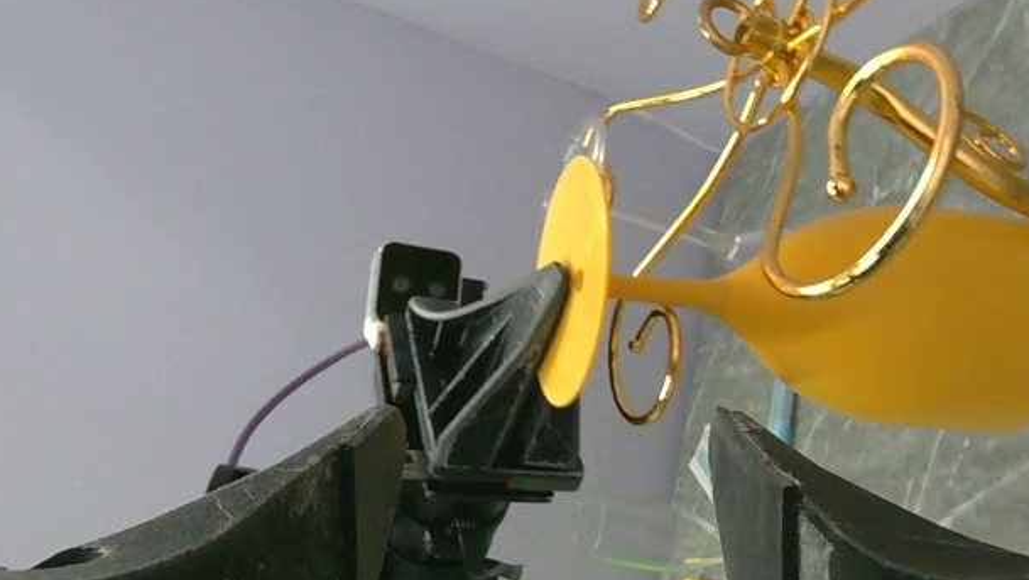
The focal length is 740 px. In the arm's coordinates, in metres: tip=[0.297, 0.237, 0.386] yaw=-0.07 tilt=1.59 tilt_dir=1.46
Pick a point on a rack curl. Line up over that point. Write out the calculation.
Rack curl: at (773, 46)
Where the gripper would land: right of the image
Error right in the image ≈ 0.042 m (measured parallel to the ground, though from here the point appears left of the landing spot)
Error up in the image ≈ 0.134 m
Image right, in the arm's axes = (cos(yaw), sin(yaw)) = (cos(-0.07), sin(-0.07)) = (0.998, -0.070)
Image up, in the arm's axes = (-sin(yaw), cos(yaw)) = (0.070, 0.998)
Move = error right * image right + error up * image up = 0.042 * (0.998, -0.070) + 0.134 * (0.070, 0.998) = (0.051, 0.131) m
New position = tip + move = (0.297, 0.237) + (0.051, 0.131) = (0.348, 0.368) m
Distance to move = sqrt(0.051^2 + 0.131^2) = 0.141 m
Lined up already (within 0.02 m)? 0.141 >= 0.02, so no
